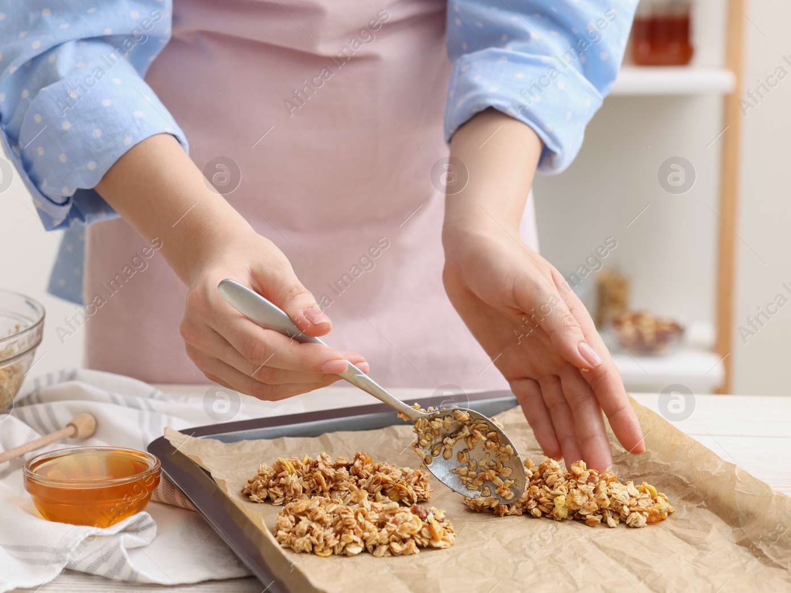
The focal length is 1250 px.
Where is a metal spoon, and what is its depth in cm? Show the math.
Position in the image: (365, 383)
Edge pixels: (220, 282), (524, 489)
Apparent span = √((524 - 220)² + (489 - 282)²) = 368 px
Actual span ≈ 21.9 cm
Distance from the camera = focal length · actual span / apparent span = 1250 · 21.9 / 368 = 74.4 cm
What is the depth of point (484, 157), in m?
0.892
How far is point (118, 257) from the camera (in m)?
1.030
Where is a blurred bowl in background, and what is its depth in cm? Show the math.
Position in the image: (646, 333)
Edge pixels: (611, 327), (683, 338)
Apparent span = √((683 - 611)² + (338 - 327)²) = 73 px
Actual span ≈ 9.3 cm
Distance from the camera = focal length · actual span / apparent span = 1250 · 9.3 / 73 = 159.2 cm
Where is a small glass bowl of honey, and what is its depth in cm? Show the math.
Position in the image: (90, 484)
Edge pixels: (25, 488), (158, 480)
Apparent span = √((158 - 25)² + (488 - 480)²) = 133 px
Actual span ≈ 7.6 cm
Distance from the camera = focal length · actual span / apparent span = 1250 · 7.6 / 133 = 71.4 cm
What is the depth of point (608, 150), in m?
1.674
